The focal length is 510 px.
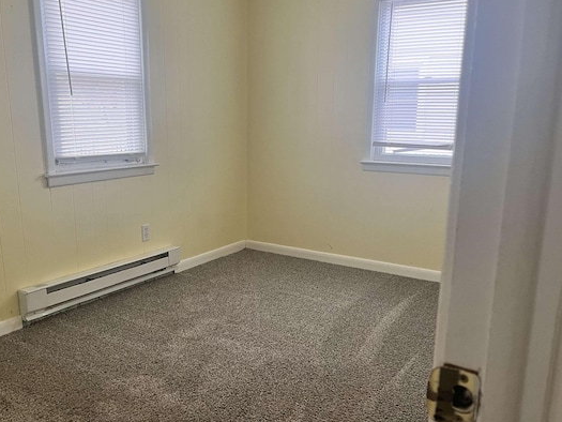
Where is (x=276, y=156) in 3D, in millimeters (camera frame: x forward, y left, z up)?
(4497, 39, 472)

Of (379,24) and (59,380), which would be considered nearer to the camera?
(59,380)

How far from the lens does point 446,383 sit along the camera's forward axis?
50 cm

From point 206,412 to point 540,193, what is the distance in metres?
1.93

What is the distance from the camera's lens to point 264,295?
11.5 feet

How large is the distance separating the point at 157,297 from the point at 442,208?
7.07 feet

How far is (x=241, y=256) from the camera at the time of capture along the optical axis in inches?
177

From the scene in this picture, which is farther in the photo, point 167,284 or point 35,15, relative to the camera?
point 167,284

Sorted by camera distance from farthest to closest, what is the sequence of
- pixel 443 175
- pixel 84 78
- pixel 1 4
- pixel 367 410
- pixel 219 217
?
pixel 219 217 > pixel 443 175 > pixel 84 78 > pixel 1 4 > pixel 367 410

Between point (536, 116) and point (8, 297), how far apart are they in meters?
3.04

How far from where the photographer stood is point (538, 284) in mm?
442

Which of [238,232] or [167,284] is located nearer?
[167,284]

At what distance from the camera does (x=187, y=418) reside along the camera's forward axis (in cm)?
204

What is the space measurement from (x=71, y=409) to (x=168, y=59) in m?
2.55

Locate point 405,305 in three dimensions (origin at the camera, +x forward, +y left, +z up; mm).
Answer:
(3355, -811, -621)

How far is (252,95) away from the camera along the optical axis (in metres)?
4.55

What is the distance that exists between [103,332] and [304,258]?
6.64ft

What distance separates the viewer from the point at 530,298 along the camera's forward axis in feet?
1.46

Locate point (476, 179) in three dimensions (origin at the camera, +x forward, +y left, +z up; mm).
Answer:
(448, -169, 27)

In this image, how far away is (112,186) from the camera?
342cm

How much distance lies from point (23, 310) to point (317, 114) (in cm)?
262

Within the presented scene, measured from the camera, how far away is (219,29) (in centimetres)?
419

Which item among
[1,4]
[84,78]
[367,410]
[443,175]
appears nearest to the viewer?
[367,410]
